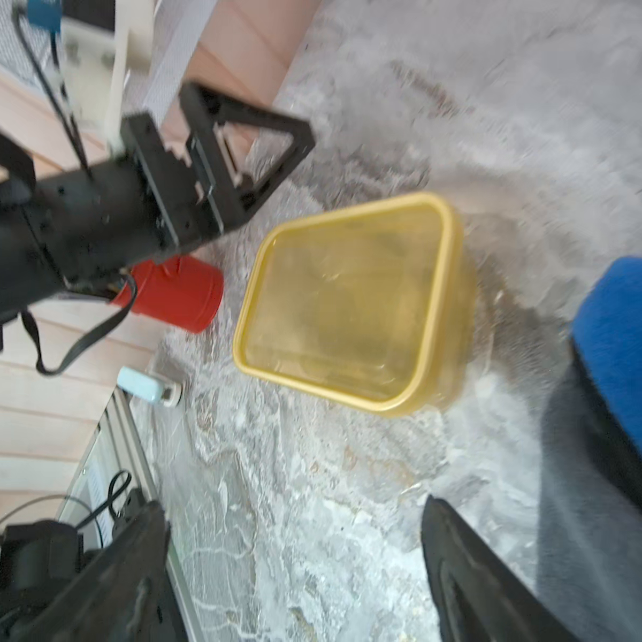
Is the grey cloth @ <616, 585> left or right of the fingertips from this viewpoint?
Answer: right
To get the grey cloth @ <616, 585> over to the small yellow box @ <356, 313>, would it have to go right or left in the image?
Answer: left
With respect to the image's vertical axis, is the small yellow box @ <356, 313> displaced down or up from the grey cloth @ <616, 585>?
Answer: up
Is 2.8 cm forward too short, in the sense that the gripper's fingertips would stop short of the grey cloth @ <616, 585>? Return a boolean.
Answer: False
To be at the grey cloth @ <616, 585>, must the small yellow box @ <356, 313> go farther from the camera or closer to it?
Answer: closer
